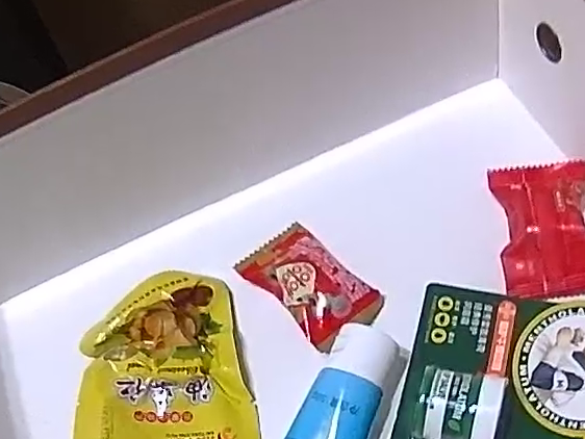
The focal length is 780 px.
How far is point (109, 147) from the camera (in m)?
0.360
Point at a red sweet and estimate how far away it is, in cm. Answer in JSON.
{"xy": [549, 232], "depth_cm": 32.8}
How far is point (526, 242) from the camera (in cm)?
33.4
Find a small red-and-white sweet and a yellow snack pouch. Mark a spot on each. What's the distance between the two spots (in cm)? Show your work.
Small red-and-white sweet: pixel (309, 284), depth: about 35.4 cm
Yellow snack pouch: pixel (163, 383), depth: about 35.1 cm
Difference across the image: about 8.0 cm
Depth difference = 35.4 - 35.1 = 0.3 cm
Straight-line distance = sqrt(difference across the image^2 + depth difference^2) = sqrt(8.0^2 + 0.3^2) = 8.0 cm
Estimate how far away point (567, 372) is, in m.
0.313
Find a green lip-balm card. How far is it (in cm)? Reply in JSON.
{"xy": [528, 404], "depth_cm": 31.2}
